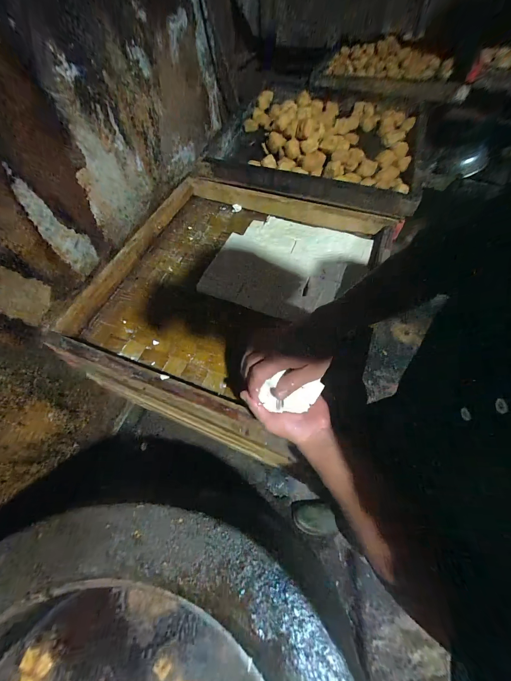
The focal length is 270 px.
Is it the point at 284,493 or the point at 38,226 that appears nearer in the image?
the point at 38,226

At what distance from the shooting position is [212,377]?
0.543 meters

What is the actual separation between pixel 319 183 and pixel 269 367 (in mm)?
569

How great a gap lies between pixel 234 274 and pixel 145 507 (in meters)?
0.575

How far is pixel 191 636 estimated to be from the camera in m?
0.664

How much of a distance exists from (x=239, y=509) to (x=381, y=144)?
1371 mm

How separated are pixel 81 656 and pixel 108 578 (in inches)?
12.08

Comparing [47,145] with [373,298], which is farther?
[47,145]

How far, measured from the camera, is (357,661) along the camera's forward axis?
0.863 meters

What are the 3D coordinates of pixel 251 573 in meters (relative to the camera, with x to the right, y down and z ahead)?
(-0.009, 0.467, 0.547)

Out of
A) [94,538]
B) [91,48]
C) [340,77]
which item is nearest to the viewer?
[94,538]

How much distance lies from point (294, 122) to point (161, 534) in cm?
108.4

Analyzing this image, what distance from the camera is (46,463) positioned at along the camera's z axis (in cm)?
104.0

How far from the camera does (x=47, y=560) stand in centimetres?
57.5

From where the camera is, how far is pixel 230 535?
583mm

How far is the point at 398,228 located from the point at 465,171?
31.43 inches

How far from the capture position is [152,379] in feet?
1.614

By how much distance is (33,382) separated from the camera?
89.1 cm

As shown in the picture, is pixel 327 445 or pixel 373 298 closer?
pixel 327 445

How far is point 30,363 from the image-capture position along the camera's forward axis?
863mm

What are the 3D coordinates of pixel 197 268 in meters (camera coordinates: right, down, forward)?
(-0.146, -0.181, 0.689)

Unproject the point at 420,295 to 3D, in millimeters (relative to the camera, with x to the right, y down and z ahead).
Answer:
(360, -98, 595)

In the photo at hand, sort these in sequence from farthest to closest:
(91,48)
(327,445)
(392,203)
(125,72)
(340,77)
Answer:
(340,77) → (125,72) → (91,48) → (392,203) → (327,445)
